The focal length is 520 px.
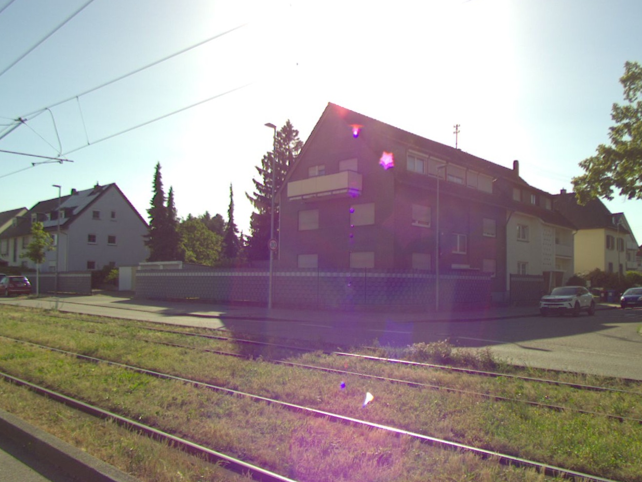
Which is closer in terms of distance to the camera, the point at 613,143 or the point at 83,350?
the point at 83,350

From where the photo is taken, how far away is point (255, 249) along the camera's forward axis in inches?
2158

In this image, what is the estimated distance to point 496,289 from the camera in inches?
1403

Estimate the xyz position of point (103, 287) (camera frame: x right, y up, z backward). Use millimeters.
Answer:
(-21531, -4512, -52295)

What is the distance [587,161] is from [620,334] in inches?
379

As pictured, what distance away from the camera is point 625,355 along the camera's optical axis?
1142 centimetres

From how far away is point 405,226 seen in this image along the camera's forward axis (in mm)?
28647

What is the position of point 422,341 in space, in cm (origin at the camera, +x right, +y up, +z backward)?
(262, -252, -1312)

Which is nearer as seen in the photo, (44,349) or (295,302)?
(44,349)

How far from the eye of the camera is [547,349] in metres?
12.3

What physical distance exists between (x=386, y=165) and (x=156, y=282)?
16.0 m

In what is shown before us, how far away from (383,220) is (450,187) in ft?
21.0

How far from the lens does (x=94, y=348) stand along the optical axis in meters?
10.6

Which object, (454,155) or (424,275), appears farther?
(454,155)

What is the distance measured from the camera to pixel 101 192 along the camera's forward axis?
6126 centimetres

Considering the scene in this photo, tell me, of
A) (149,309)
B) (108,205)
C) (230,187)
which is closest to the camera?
(149,309)

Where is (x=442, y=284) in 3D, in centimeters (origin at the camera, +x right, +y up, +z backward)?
(615, -212, -2593)

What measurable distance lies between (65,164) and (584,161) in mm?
22177

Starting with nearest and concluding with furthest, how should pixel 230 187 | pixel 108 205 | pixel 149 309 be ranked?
pixel 149 309 < pixel 108 205 < pixel 230 187

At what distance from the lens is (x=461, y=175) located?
111 feet

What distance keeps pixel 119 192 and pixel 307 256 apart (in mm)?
36773

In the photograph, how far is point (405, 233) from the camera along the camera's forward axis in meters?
28.6

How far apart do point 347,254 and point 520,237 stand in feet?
58.7
